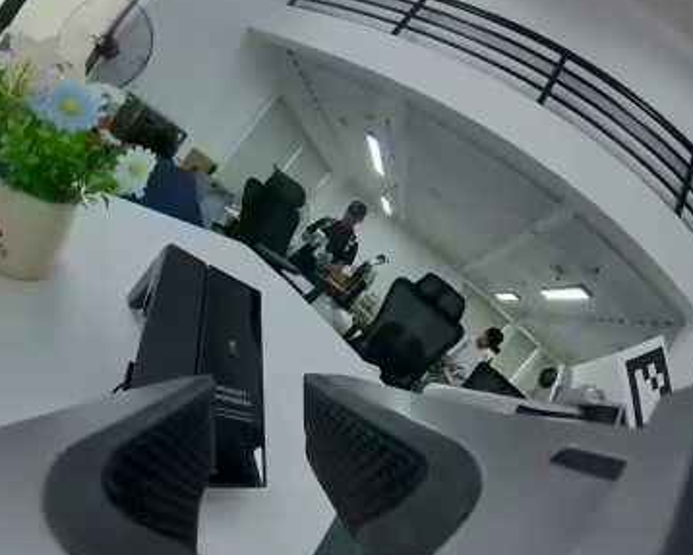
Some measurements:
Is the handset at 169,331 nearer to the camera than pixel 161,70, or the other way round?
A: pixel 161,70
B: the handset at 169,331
B

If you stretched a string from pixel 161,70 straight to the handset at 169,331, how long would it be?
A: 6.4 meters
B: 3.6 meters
B

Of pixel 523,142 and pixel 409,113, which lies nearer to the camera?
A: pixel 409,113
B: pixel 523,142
B

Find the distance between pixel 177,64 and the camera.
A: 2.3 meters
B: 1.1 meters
A

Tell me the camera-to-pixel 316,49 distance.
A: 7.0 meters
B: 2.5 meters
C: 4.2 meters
B

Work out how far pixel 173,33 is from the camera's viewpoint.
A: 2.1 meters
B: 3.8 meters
A

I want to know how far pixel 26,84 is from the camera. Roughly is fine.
0.1 meters

